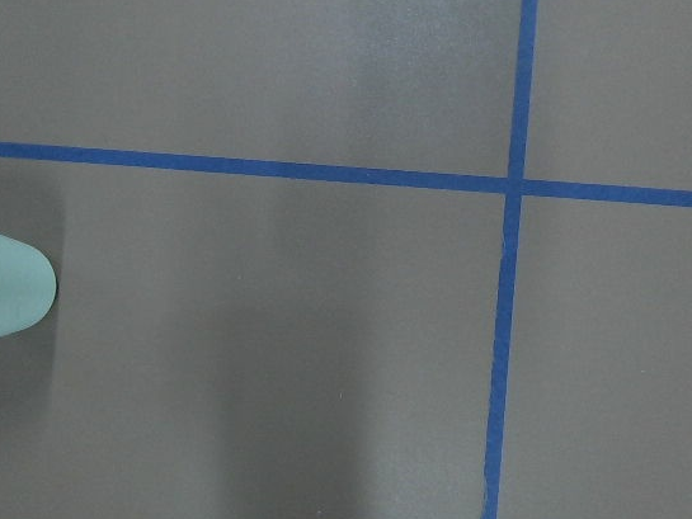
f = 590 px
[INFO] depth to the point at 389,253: 15.0 inches.
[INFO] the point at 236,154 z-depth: 15.4 inches.
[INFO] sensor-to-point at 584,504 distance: 14.4 inches.
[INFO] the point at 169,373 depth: 15.2 inches.
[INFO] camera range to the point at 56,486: 15.2 inches.
